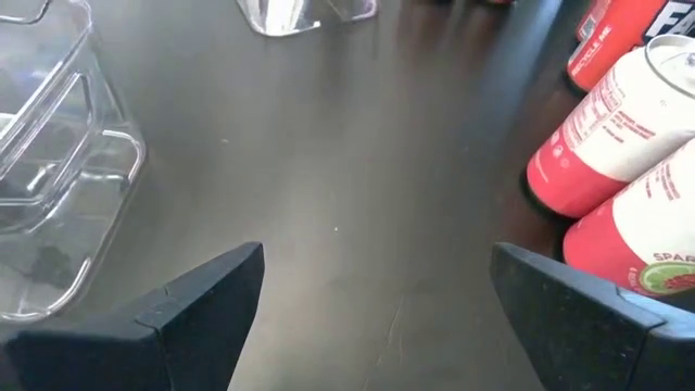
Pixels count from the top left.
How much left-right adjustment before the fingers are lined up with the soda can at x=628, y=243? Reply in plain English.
Laterally, the soda can at x=628, y=243 lies away from the gripper tips by 14.8 cm to the right.
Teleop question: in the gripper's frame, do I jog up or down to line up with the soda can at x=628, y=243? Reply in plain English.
In the gripper's own frame, pointing straight at the soda can at x=628, y=243 requires the gripper to move down.
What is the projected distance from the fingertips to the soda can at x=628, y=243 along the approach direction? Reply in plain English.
Measured along the approach axis, the fingertips are short of the soda can at x=628, y=243 by 8.3 cm.
